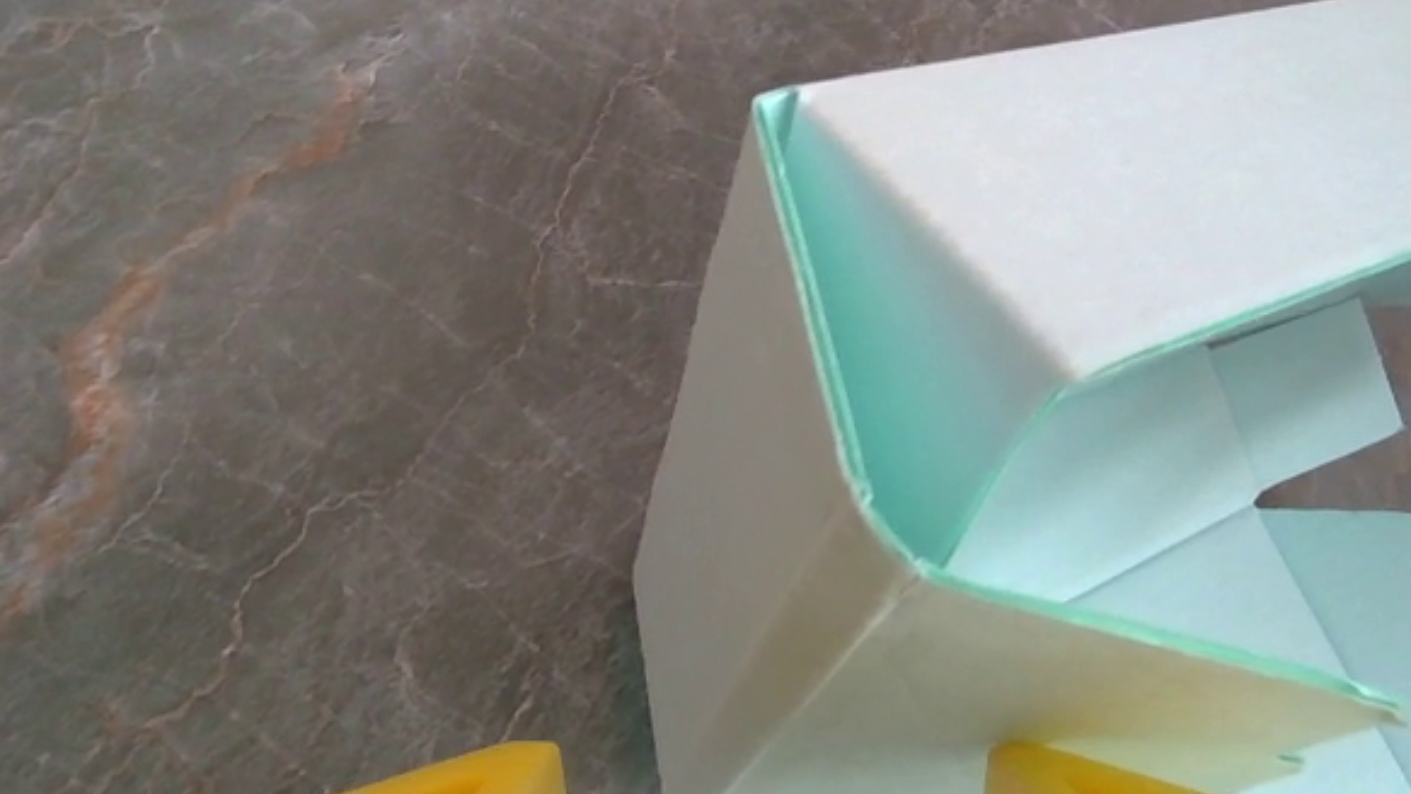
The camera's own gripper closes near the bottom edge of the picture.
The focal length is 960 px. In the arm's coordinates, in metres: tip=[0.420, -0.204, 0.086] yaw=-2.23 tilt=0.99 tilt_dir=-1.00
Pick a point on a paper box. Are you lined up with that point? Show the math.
Paper box: at (969, 335)
Spot straight below the gripper: (756, 790)
Offset right in the image ~ -0.004 m
Offset up in the image ~ 0.028 m
Image right, in the arm's axes = (cos(yaw), sin(yaw)) = (cos(-2.23), sin(-2.23)) = (-0.612, -0.790)
Image up, in the arm's axes = (-sin(yaw), cos(yaw)) = (0.790, -0.612)
Move = offset right * image right + offset up * image up = -0.004 * (-0.612, -0.790) + 0.028 * (0.790, -0.612) = (0.025, -0.014) m
Goal = tip + move = (0.420, -0.204) + (0.025, -0.014) = (0.445, -0.218) m
Distance to move = sqrt(0.025**2 + (-0.014)**2) = 0.029 m
Lined up (within 0.02 m)? 0.029 >= 0.02, so no
